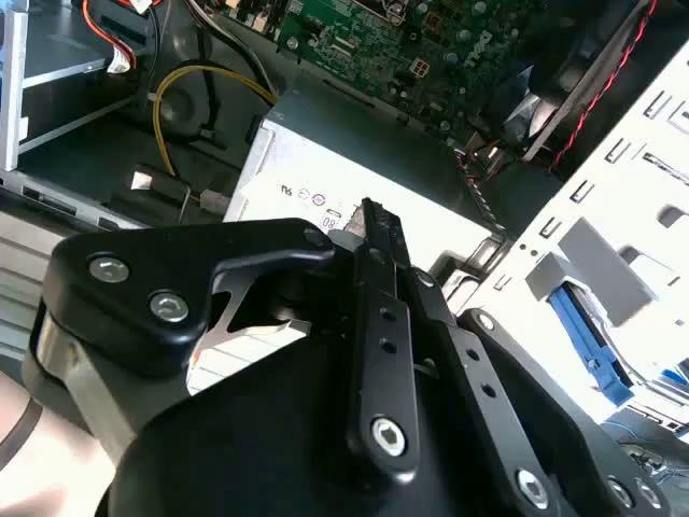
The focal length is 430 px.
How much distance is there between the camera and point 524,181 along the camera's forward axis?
241mm

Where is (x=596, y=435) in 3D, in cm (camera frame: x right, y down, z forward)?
(5.2, 3.7, 8.6)

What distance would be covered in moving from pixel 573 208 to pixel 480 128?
12.7cm

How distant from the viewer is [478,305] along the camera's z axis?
0.23 m

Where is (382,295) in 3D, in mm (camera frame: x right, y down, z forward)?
(9, 9, 99)

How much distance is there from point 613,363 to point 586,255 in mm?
84

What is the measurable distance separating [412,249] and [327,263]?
12.8 centimetres

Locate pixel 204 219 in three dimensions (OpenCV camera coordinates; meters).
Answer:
(-0.091, -0.024, 0.277)

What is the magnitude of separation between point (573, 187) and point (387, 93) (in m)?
0.17

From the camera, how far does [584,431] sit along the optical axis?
0.09 m

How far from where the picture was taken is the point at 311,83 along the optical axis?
12.09 inches

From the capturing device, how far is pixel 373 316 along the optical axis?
8.9 centimetres

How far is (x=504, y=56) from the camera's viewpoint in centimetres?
30.3

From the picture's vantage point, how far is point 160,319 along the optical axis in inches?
2.74

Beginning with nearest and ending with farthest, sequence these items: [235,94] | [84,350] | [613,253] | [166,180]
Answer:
[84,350] → [166,180] → [613,253] → [235,94]

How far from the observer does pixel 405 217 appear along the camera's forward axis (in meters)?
0.22

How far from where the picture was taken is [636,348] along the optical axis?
1.091ft

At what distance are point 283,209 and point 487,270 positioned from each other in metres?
0.11

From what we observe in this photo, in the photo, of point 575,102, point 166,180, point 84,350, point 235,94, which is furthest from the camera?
point 235,94

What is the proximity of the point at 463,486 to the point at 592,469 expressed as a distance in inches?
1.10

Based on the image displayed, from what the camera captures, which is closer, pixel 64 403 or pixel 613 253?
pixel 64 403

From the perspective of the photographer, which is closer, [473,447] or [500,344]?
[473,447]

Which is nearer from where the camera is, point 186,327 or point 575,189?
point 186,327
